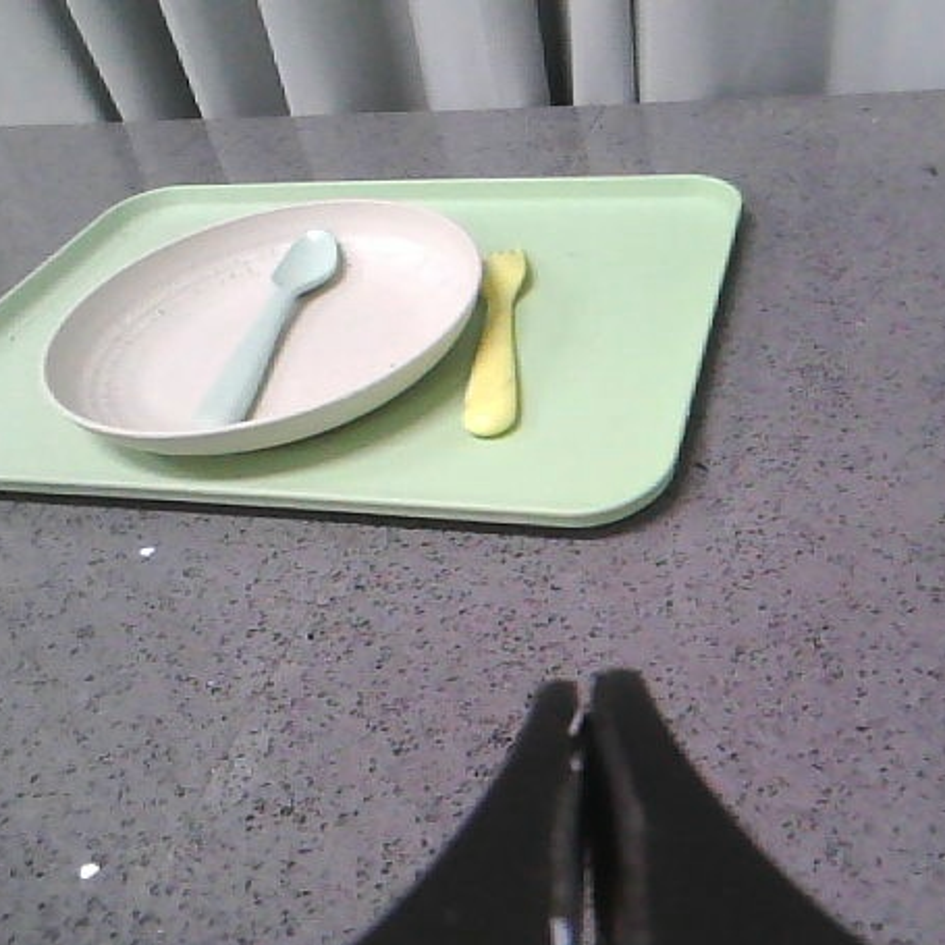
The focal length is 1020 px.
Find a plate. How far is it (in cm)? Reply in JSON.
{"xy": [136, 358], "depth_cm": 48.0}
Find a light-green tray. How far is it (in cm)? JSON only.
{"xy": [628, 250], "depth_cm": 51.4}
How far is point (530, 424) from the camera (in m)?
0.415
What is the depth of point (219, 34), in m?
0.734
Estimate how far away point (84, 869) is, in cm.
28.9
